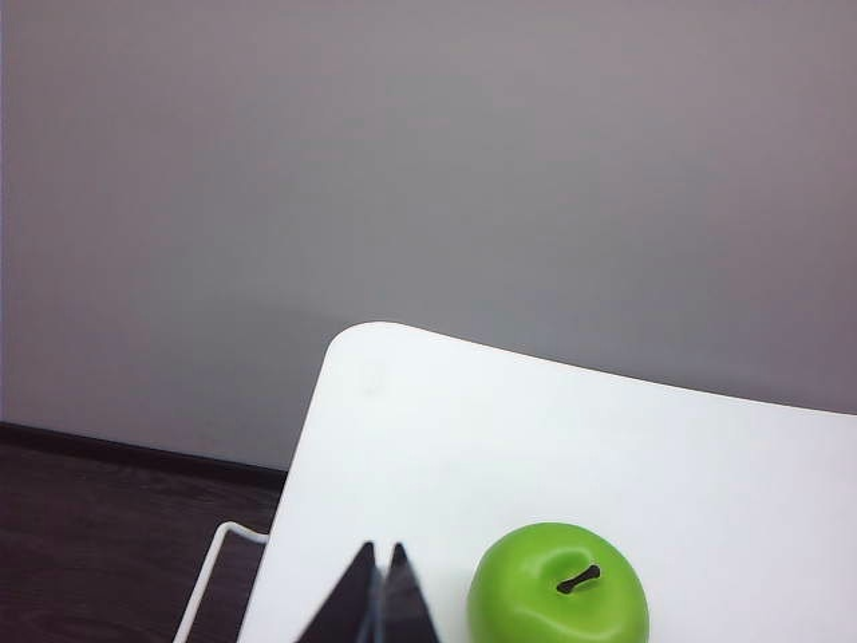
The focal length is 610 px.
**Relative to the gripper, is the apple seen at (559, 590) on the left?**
no

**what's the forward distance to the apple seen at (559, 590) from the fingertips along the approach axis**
4.4 in

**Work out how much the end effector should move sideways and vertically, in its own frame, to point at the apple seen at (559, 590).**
right 2.4 in and down 6.0 in

